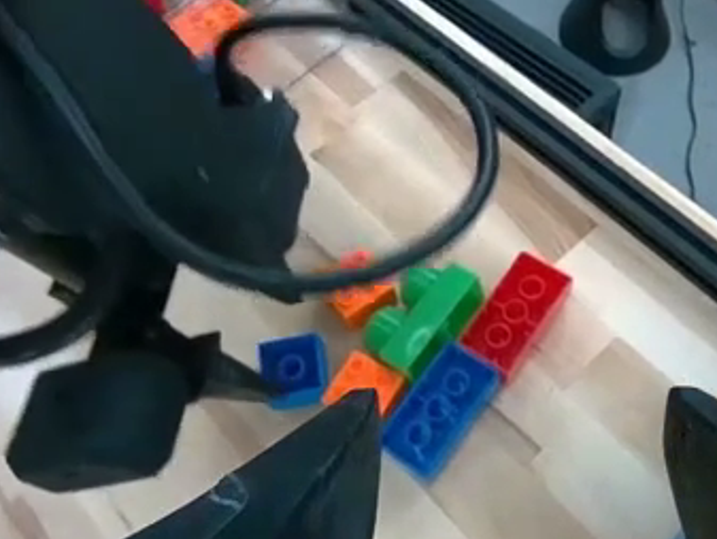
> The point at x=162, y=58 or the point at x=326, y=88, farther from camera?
The point at x=326, y=88
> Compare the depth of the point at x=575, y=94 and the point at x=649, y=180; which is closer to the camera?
The point at x=649, y=180
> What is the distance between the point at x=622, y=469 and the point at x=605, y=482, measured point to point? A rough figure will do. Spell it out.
Eleven millimetres
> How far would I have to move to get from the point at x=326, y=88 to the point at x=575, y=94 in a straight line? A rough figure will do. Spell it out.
Four hundred fifty-four millimetres
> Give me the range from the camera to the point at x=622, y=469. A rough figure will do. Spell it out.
Three hundred twenty-four millimetres
